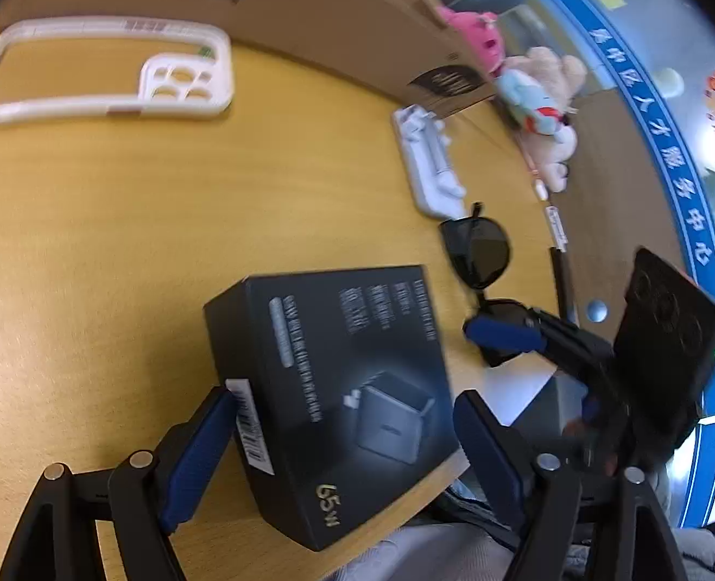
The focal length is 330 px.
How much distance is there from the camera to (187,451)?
0.074m

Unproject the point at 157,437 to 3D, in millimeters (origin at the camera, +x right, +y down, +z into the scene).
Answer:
(-77, 57, 103)

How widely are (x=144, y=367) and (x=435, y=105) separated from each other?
0.329 metres

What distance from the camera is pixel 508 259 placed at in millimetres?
272

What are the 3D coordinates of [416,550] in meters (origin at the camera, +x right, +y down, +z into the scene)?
(0.053, 0.218, 0.215)

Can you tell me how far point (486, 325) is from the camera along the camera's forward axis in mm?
206

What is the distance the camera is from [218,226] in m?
0.143

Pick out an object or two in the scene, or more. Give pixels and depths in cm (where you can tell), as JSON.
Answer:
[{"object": "black charger box", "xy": [335, 396], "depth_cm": 11.2}, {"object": "dark pen", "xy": [561, 277], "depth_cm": 56.7}, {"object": "white phone case", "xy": [96, 70]}, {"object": "cardboard box", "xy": [286, 5]}, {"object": "white phone stand", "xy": [430, 168], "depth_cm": 27.3}]

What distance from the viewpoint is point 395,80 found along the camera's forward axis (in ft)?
0.797

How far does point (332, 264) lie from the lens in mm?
186

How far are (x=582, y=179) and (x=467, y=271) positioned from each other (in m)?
0.692

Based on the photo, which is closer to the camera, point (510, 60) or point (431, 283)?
point (431, 283)

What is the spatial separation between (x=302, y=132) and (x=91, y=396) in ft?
0.608

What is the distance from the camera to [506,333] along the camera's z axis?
0.204 meters

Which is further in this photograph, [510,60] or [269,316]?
[510,60]

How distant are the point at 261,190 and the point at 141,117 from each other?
0.077 meters

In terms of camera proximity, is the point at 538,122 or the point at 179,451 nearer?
the point at 179,451

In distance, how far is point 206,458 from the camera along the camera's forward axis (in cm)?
8.3
